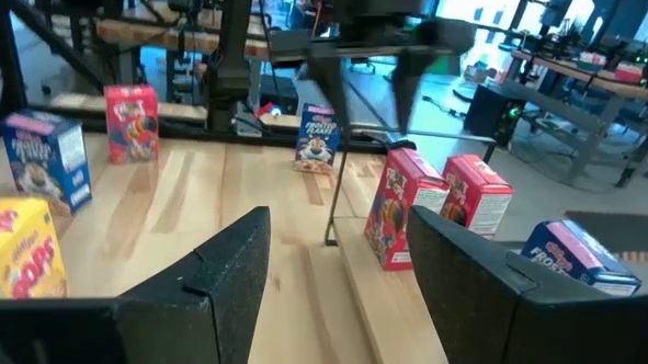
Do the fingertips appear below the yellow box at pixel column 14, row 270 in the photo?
no
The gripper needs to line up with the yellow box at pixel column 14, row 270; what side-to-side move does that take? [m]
left 0.244 meters
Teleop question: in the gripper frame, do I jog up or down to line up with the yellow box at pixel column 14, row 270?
down
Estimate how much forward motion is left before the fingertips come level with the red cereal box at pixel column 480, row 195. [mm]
240 millimeters
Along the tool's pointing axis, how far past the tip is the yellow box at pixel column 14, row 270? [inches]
5.1 inches
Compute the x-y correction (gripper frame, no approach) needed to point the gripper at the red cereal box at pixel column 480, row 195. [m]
right 0.162 meters, down 0.105 meters
